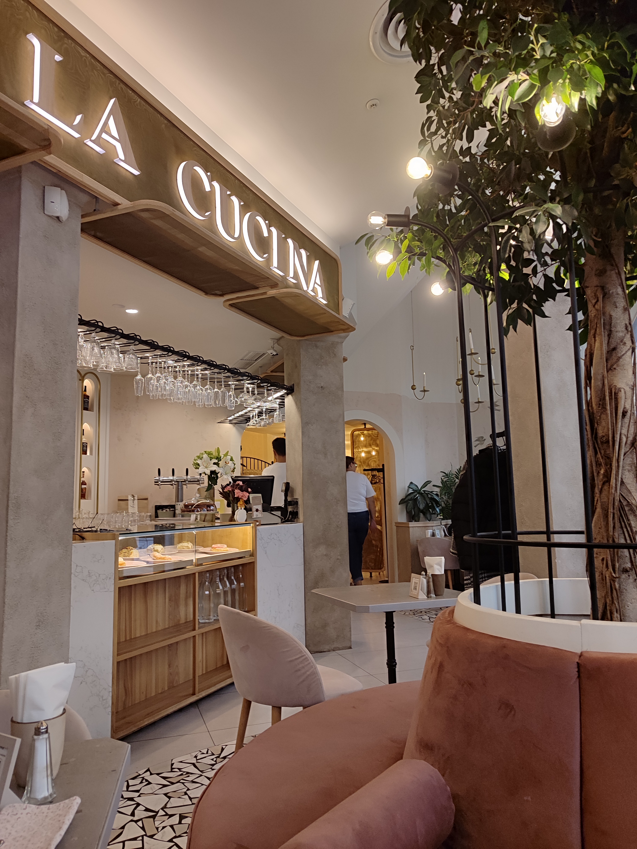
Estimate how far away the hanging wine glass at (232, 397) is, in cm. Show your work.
Edge pixels: (229, 382), (233, 409)
Actual size ≈ 20.8 cm
Size in pixels = √((233 - 229)² + (409 - 382)²) = 27 px
Focal length ≈ 610 px
Distance = focal length × actual size / size in pixels = 610 × 20.8 / 27 = 469.9 cm
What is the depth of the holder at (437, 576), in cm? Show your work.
Edge pixels: (435, 556), (436, 596)
Actual size ≈ 18.0 cm
Size in pixels = √((436 - 435)² + (596 - 556)²) = 40 px
Distance = focal length × actual size / size in pixels = 610 × 18.0 / 40 = 274.5 cm
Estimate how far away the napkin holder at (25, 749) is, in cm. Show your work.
Edge pixels: (23, 722), (23, 787)
Actual size ≈ 10.4 cm
Size in pixels = 787 - 722 = 65 px
Distance = focal length × actual size / size in pixels = 610 × 10.4 / 65 = 97.6 cm
